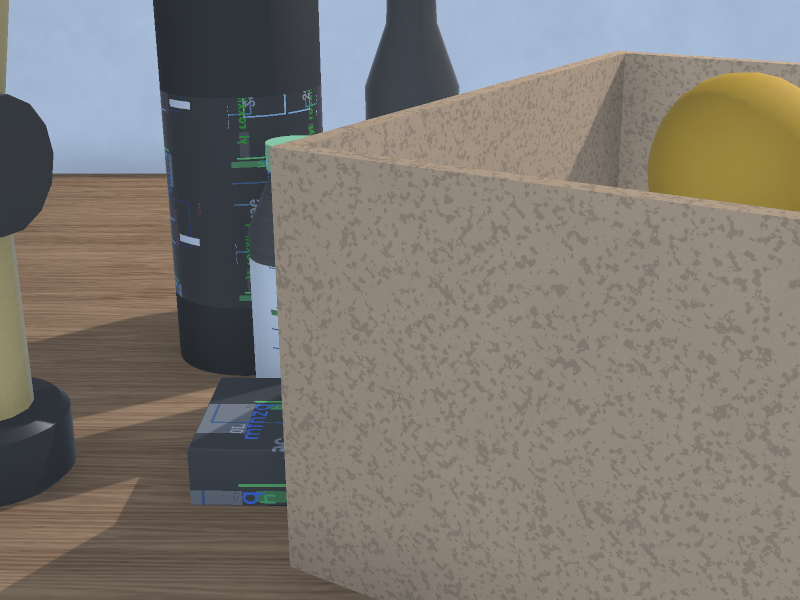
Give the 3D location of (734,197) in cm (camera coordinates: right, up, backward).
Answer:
(13.9, 4.3, -48.3)

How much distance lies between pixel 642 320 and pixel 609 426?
38 millimetres

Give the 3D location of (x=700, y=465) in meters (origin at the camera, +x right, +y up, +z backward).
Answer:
(0.090, -0.050, -0.348)

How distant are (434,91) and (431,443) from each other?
355 mm

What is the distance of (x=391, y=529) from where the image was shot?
1.399ft

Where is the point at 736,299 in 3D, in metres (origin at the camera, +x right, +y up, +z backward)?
(0.095, 0.000, -0.327)

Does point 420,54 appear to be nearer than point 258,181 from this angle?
No

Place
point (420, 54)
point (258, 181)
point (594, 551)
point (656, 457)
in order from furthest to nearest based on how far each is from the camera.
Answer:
point (420, 54) → point (258, 181) → point (594, 551) → point (656, 457)

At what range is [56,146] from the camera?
3.715 ft

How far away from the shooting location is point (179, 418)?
0.596m

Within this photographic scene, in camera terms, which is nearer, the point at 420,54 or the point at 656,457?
the point at 656,457

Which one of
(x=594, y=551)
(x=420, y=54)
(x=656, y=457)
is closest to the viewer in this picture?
(x=656, y=457)

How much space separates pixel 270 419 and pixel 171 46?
0.681 feet

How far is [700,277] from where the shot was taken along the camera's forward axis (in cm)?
33.1

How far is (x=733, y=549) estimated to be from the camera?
350mm

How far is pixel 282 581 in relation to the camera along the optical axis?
45.3 cm

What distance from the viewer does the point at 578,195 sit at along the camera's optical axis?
34.5cm

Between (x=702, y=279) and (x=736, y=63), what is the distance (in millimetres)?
306

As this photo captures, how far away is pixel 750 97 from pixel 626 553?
215 millimetres

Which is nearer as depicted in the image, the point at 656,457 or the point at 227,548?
the point at 656,457

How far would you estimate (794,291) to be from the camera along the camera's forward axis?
31.7 centimetres

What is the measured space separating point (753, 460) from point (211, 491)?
0.834 ft

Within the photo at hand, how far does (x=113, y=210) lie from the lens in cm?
99.1
